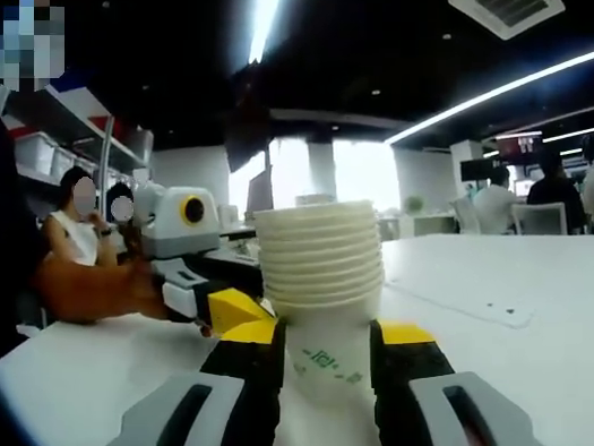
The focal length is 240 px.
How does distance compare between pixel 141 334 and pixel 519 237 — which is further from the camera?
pixel 519 237

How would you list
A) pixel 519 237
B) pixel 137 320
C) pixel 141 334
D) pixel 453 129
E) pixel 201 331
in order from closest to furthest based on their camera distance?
pixel 201 331 → pixel 141 334 → pixel 137 320 → pixel 519 237 → pixel 453 129

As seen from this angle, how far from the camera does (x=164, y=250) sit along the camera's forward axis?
19.0cm

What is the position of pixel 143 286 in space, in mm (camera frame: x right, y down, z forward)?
(-155, 64, 198)

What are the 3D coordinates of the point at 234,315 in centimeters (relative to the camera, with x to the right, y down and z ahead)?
(-3.8, 5.5, 13.3)

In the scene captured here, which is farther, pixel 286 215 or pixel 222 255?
pixel 222 255

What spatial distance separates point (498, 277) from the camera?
0.954 feet

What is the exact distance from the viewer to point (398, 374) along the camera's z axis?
0.06 m

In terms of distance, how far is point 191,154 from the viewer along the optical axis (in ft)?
15.37

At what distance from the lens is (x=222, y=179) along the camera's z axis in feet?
15.72

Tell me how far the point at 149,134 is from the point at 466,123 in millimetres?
6452

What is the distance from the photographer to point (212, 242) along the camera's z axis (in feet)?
0.76

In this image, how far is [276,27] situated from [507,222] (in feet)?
9.80

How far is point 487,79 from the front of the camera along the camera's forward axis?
230.0 cm

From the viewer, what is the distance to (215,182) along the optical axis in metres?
4.76

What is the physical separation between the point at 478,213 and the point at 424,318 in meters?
1.90

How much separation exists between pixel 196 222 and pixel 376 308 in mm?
173

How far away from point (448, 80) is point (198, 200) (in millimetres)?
4053

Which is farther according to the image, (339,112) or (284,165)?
(284,165)

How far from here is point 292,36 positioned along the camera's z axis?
6.849ft

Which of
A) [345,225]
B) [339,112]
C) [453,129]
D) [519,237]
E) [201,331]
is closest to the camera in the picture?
[345,225]

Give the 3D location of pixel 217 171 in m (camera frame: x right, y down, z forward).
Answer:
(-1.679, -1.058, 4.784)

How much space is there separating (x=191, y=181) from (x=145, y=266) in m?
5.02
